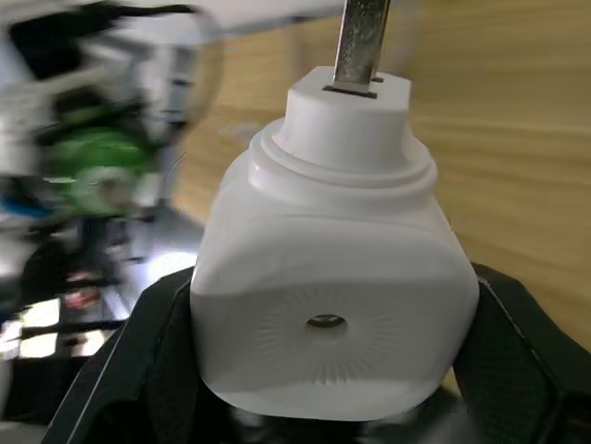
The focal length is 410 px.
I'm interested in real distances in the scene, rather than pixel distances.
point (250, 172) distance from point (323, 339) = 37 mm.
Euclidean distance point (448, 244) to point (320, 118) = 32 mm.
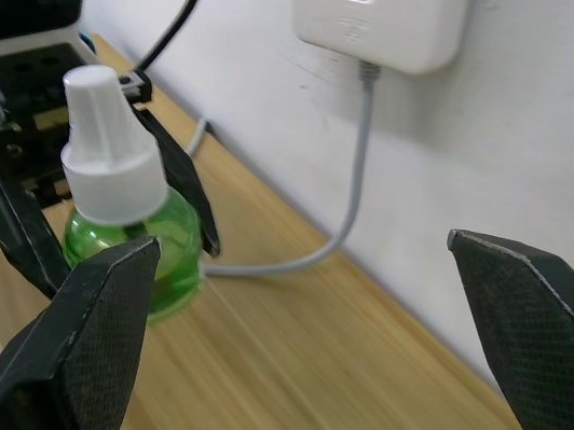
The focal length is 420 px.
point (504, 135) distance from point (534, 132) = 14 mm.
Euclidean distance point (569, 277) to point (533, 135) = 146 mm.
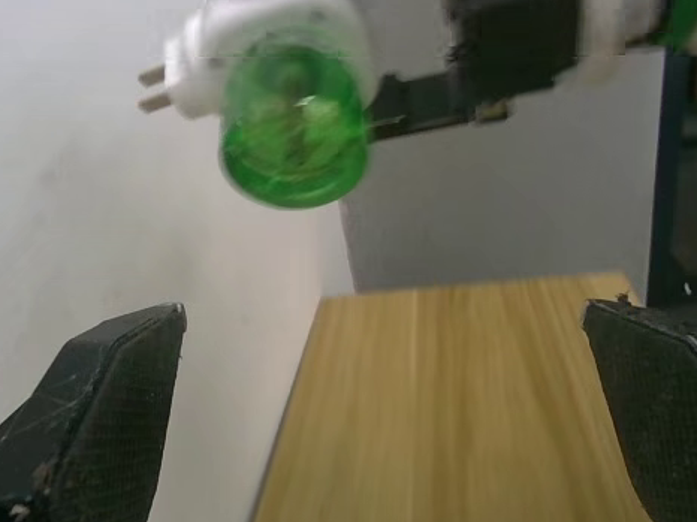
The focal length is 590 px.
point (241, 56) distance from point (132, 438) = 105 mm.
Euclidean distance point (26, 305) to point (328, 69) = 134 mm.
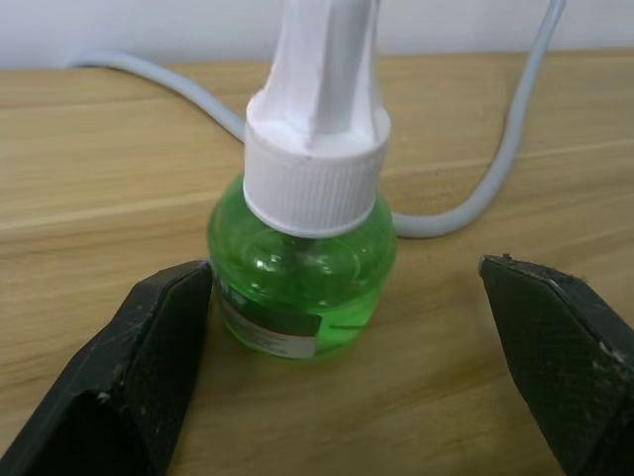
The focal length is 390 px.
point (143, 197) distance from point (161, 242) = 21 mm.
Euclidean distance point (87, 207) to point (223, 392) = 76 mm.
